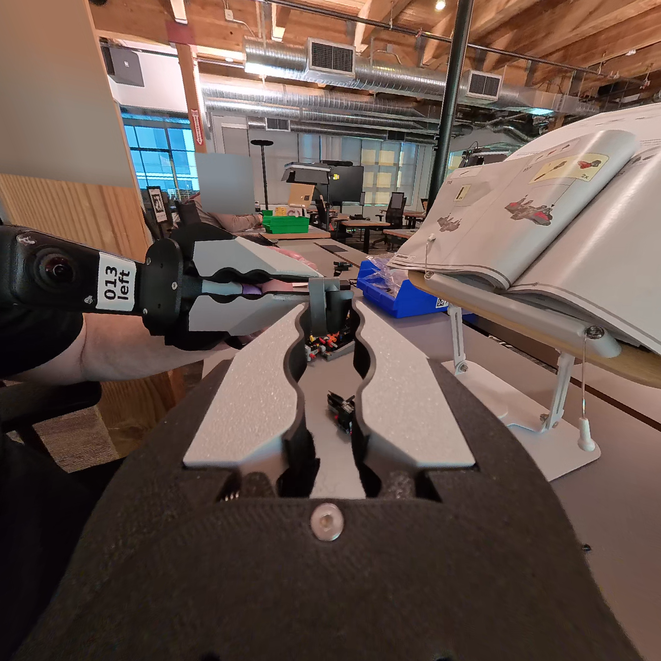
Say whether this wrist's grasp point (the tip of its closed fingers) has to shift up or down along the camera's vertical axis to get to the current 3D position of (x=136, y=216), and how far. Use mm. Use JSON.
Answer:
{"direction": "up", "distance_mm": 246}

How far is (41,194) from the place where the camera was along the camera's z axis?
502mm

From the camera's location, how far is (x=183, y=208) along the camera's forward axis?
40.00 inches

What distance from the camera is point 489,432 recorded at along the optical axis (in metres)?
0.070

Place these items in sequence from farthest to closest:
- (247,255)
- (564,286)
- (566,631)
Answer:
(564,286)
(247,255)
(566,631)

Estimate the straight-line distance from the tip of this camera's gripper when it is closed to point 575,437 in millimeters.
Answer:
396

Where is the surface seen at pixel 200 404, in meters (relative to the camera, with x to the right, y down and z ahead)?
(-0.036, 0.020, 0.077)

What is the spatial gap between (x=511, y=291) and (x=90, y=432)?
5.787ft

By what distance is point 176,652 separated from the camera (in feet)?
0.120

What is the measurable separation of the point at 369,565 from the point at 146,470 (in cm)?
5.0

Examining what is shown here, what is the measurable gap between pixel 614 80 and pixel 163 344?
27.428ft

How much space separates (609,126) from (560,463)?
44.3 cm

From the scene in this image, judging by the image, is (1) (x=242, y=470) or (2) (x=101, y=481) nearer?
(1) (x=242, y=470)

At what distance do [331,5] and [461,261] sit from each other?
5685mm

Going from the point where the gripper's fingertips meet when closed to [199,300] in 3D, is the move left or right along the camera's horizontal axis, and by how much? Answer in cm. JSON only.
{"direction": "left", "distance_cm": 9.1}

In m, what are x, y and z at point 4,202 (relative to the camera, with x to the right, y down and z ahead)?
(-0.579, -0.227, 0.493)

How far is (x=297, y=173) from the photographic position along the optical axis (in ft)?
5.921

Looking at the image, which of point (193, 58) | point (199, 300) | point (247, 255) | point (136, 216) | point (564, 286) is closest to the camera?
point (247, 255)

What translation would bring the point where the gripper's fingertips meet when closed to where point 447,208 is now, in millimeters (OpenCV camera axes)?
(187, -181, 292)

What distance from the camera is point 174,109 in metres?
4.984

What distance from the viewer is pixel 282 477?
28.5 cm

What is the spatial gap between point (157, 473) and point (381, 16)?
540.6 cm

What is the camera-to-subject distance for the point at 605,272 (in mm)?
225

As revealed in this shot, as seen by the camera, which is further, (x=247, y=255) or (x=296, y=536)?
(x=247, y=255)

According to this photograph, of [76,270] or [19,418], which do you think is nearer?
[76,270]

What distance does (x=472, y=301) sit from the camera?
327 millimetres

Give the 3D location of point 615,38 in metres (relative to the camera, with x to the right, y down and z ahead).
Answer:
(4.307, -4.411, 4.188)
